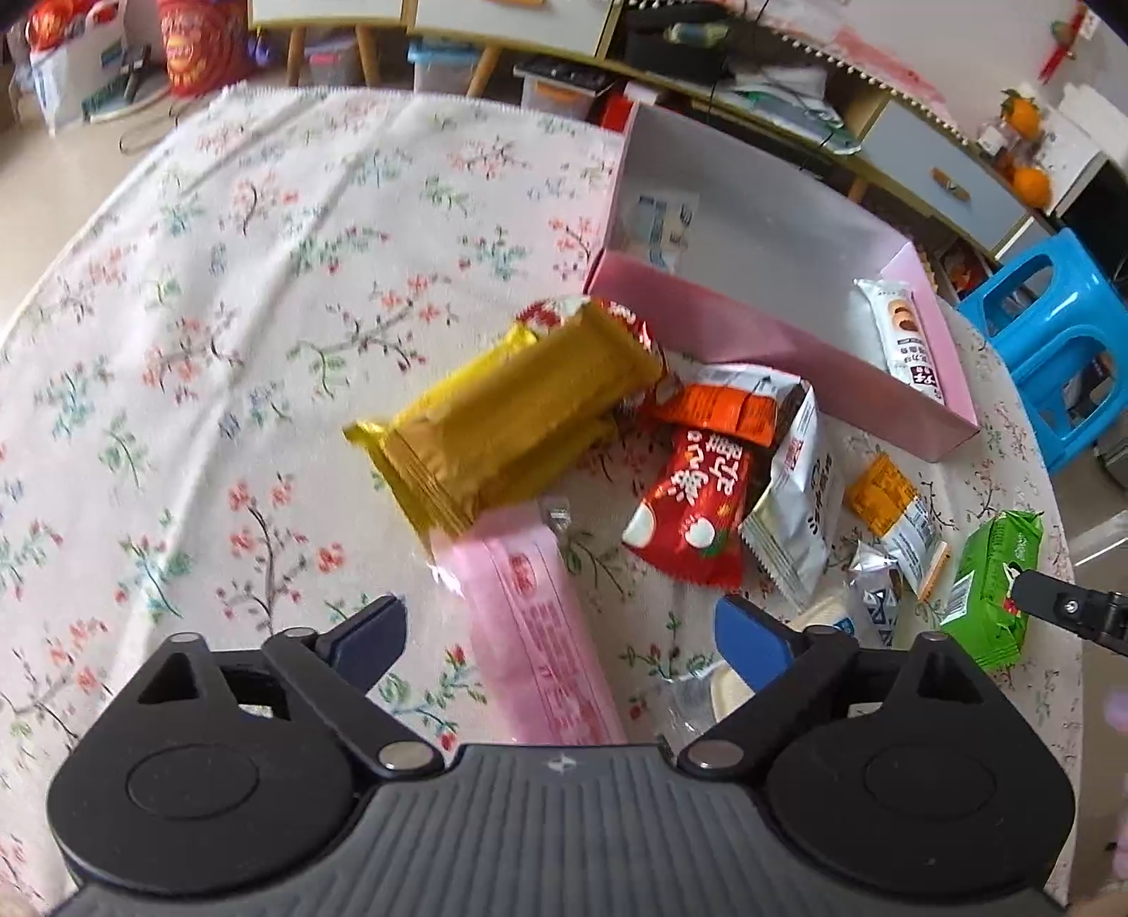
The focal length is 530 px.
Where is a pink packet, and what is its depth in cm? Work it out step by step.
Location: (543, 635)
Endpoints: (475, 657), (584, 618)
Size in the image = sqrt((584 - 475)^2 + (657 - 618)^2) = 116 px
Actual size: about 3.5 cm
Depth = focal length * actual size / size in the image = 530 * 3.5 / 116 = 16.0 cm
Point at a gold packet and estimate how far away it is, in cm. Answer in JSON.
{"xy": [508, 417], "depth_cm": 17.8}
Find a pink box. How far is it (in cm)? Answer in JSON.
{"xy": [776, 353], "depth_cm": 23.8}
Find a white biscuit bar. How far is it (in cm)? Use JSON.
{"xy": [906, 339], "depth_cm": 28.6}
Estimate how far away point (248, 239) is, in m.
0.226
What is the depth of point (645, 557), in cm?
19.5
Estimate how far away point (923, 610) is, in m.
0.229
